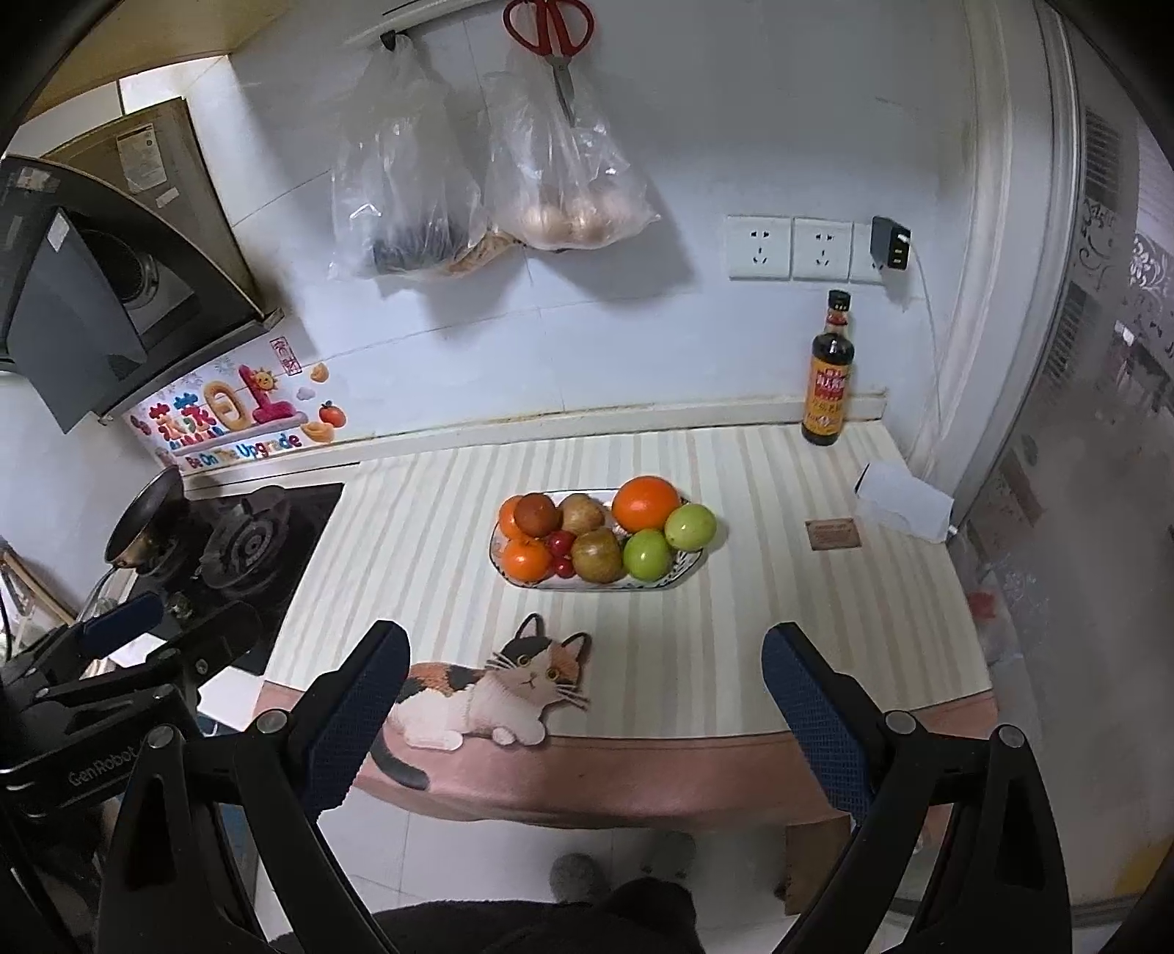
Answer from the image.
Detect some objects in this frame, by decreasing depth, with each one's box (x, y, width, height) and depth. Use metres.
- black gas stove: [132, 484, 211, 191]; 0.681 m
- orange fruit: [498, 495, 30, 45]; 0.577 m
- brown pear: [558, 493, 48, 43]; 0.550 m
- red cherry tomato: [546, 531, 30, 27]; 0.538 m
- patterned oval plate: [489, 488, 214, 104]; 0.534 m
- brown card: [806, 518, 56, 33]; 0.532 m
- orange fruit: [500, 538, 53, 45]; 0.532 m
- orange fruit: [611, 476, 70, 58]; 0.531 m
- brown pear: [572, 528, 55, 56]; 0.506 m
- green apple: [623, 529, 50, 53]; 0.502 m
- green apple: [664, 503, 54, 49]; 0.498 m
- clear plastic bag: [330, 35, 162, 242]; 0.378 m
- clear plastic bag: [486, 46, 174, 204]; 0.372 m

